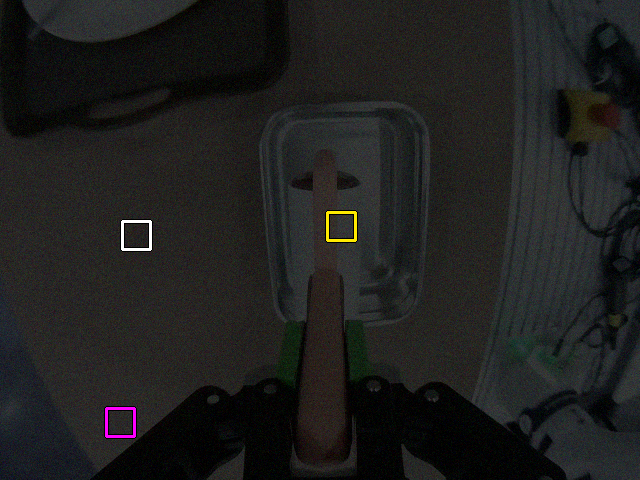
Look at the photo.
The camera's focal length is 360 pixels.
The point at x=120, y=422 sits 404 millimeters from the camera.
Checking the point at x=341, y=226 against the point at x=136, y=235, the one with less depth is the point at x=341, y=226.
